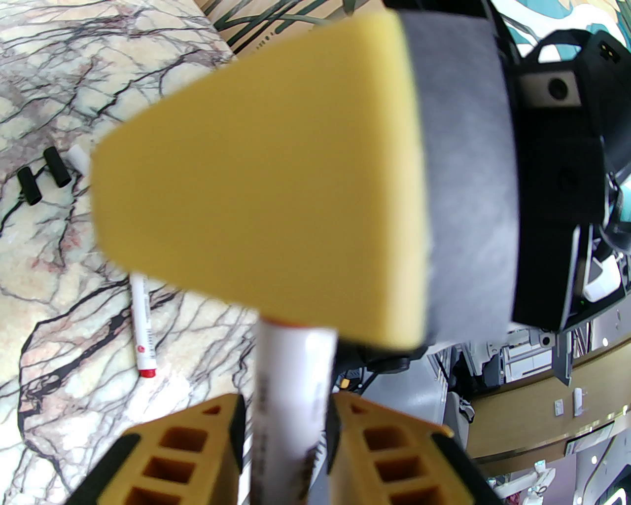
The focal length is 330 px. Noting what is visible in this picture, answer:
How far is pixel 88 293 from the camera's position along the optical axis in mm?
228

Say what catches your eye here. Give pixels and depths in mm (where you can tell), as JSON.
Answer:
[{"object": "red-capped white marker", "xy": [143, 326], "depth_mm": 243}, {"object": "slim marker", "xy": [291, 376]}]

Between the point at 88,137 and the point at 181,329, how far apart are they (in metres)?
0.21

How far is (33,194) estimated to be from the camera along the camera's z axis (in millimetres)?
201

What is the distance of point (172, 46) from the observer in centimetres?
40.6

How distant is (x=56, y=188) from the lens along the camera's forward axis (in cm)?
22.8

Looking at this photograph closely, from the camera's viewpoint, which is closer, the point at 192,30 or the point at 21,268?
the point at 21,268

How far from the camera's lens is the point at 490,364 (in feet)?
8.31

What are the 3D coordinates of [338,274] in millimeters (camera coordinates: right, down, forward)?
(4, 3, 28)

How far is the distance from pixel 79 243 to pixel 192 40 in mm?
397

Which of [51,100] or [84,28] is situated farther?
[84,28]

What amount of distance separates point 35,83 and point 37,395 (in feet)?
0.95

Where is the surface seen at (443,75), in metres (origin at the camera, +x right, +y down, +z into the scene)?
(0.018, -0.019, 0.031)

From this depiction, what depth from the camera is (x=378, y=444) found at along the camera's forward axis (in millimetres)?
71

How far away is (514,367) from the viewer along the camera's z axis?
287.1 centimetres

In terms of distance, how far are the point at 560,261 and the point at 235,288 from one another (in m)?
0.06

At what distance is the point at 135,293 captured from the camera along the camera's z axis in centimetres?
25.0

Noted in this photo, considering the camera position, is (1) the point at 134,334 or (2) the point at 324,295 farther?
(1) the point at 134,334
